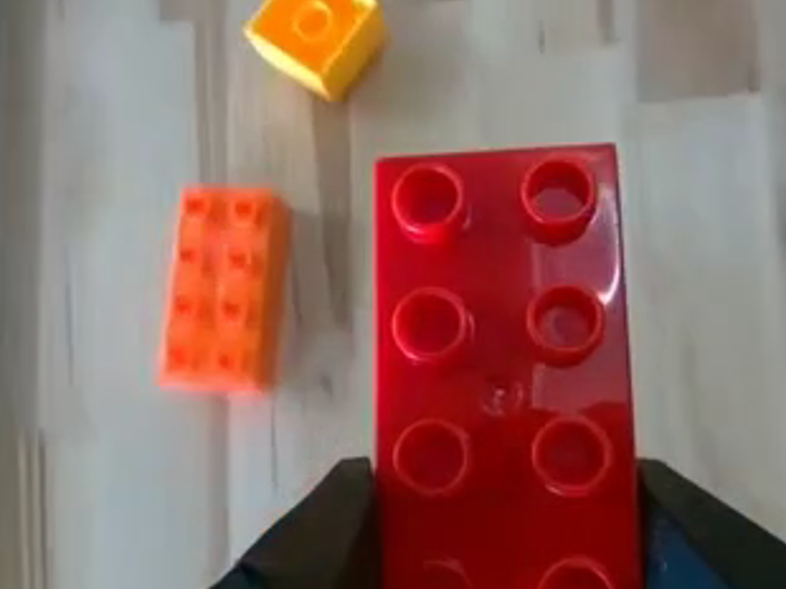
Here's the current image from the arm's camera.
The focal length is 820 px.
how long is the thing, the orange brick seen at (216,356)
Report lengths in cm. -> 6.4 cm
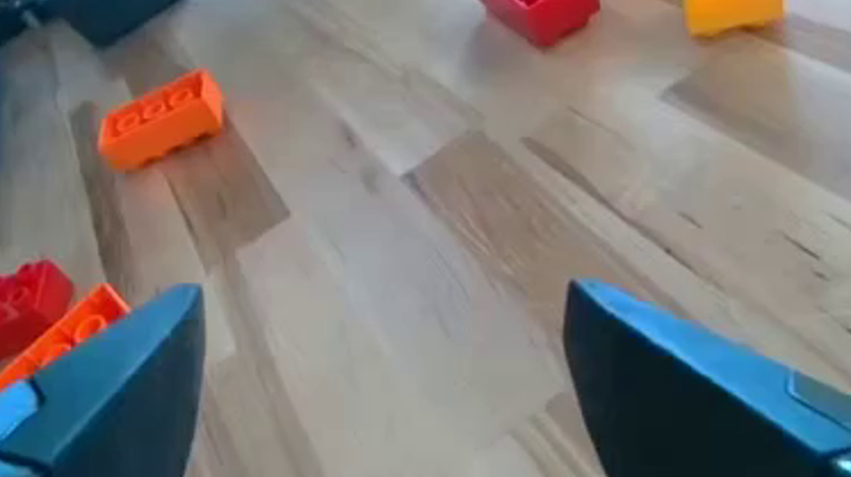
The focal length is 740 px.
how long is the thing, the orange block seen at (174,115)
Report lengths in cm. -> 6.8 cm
